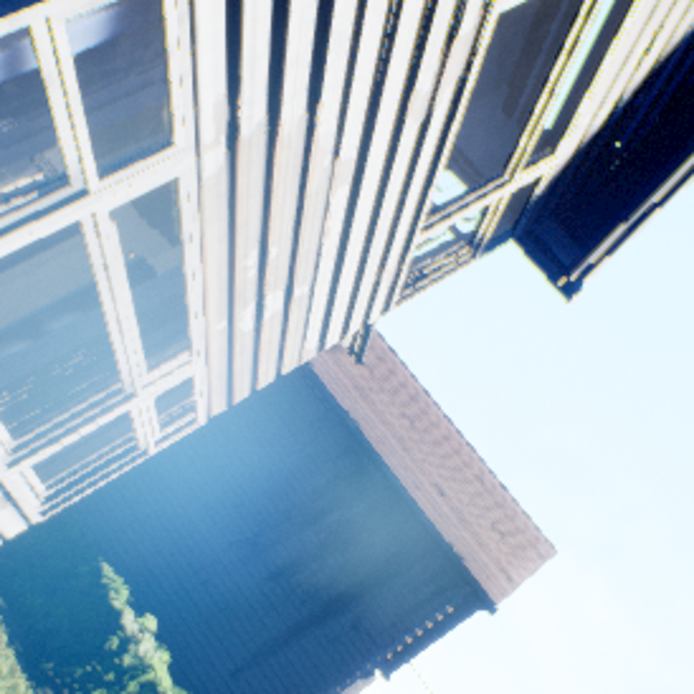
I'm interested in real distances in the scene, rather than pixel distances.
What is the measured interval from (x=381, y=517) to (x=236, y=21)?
13.0 metres

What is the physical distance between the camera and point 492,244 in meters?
7.90

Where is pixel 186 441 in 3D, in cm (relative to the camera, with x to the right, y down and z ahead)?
(-323, 198, 1591)

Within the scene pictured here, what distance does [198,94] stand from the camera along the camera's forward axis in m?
3.79

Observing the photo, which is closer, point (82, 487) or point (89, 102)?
point (89, 102)

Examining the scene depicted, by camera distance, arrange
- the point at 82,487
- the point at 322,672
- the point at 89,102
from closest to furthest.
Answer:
1. the point at 89,102
2. the point at 82,487
3. the point at 322,672

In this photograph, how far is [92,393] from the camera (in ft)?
19.6

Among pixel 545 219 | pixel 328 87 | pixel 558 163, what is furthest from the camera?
pixel 545 219

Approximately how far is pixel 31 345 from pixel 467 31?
392 cm

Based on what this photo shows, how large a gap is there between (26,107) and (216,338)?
223 cm

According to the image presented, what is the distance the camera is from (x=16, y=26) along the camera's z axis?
9.63 feet

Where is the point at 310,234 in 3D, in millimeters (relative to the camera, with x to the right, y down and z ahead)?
(-253, -676, 5419)

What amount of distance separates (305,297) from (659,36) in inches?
129

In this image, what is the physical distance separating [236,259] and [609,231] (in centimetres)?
448

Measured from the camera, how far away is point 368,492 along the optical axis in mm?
15918

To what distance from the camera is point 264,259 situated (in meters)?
5.29

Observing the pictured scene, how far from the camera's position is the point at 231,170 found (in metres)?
4.36

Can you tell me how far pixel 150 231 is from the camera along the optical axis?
7.77 meters

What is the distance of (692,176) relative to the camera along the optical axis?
799 cm

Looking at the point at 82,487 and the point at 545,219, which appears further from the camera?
the point at 545,219

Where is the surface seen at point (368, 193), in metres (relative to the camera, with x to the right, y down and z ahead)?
(0.12, -0.94, 5.52)

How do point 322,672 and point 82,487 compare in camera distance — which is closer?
point 82,487

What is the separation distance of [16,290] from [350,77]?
4.37 meters
